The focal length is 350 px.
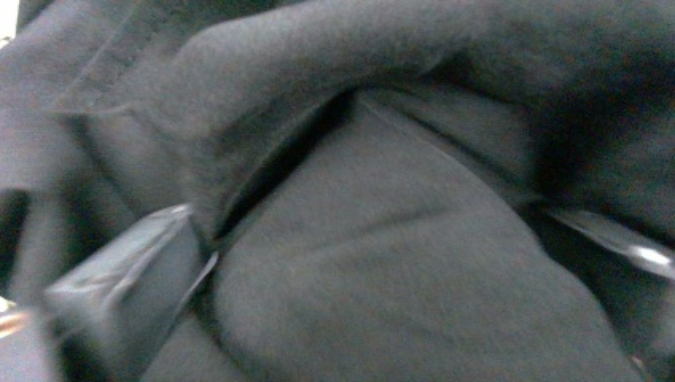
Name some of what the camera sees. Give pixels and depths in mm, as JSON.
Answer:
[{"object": "dark cloth", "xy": [382, 293], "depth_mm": 72}]

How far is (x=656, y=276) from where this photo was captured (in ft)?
0.214

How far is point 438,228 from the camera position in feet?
0.247

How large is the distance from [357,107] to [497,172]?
0.129ft

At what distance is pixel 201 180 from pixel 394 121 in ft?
0.163

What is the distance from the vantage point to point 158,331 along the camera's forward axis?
7.3 cm

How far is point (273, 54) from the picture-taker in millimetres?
74

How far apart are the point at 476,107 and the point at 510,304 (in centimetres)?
4.6

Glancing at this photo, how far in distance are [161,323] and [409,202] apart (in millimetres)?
60

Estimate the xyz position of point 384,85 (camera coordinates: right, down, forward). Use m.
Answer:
(0.012, -0.026, 0.086)

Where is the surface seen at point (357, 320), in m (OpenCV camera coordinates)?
(0.004, 0.027, 0.070)

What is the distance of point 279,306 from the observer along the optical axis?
0.073m

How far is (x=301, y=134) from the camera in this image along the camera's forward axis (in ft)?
0.287

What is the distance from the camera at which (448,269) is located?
0.072m

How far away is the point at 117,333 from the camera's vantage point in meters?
0.062
